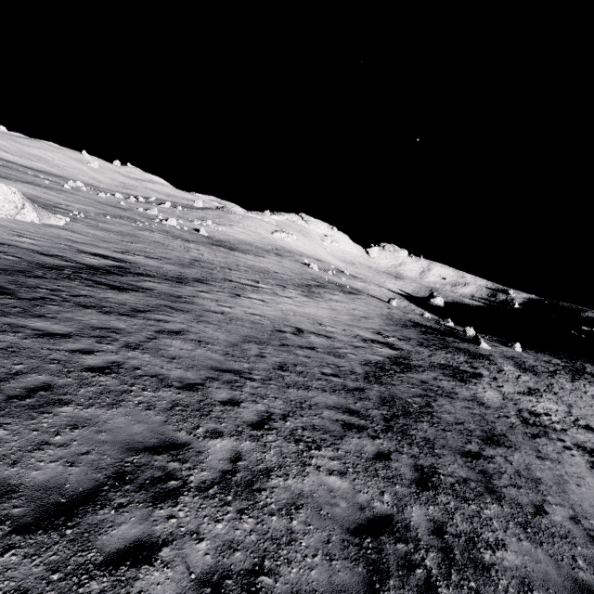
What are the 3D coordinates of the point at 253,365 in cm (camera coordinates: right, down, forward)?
(-155, 245, 1066)

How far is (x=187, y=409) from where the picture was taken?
6812mm

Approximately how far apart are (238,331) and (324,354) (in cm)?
432

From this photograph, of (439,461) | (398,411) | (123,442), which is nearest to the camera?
(123,442)

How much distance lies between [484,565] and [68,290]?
1465cm

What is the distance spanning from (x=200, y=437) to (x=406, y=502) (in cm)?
446

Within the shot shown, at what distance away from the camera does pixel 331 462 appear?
6.66 metres

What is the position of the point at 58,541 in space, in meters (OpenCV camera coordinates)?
(-2.77, 2.84, 3.45)

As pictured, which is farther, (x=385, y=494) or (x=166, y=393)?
(x=166, y=393)

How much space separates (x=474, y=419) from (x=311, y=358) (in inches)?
288

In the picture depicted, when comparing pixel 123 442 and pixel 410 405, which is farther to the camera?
pixel 410 405

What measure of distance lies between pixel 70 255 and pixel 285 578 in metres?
19.2

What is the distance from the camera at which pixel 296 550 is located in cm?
432

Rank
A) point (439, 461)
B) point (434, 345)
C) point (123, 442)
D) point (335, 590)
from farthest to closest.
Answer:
point (434, 345)
point (439, 461)
point (123, 442)
point (335, 590)

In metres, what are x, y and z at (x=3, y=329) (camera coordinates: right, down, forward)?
(-7.41, 0.83, 7.50)

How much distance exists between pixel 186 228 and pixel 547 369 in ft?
184

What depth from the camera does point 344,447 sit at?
7.41 metres

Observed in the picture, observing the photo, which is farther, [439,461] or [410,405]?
[410,405]

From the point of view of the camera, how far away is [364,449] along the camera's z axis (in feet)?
25.0

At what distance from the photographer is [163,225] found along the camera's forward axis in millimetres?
49844

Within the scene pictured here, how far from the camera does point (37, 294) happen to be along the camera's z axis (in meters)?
10.3

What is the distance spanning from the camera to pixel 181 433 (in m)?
5.96

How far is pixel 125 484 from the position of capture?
14.6 feet
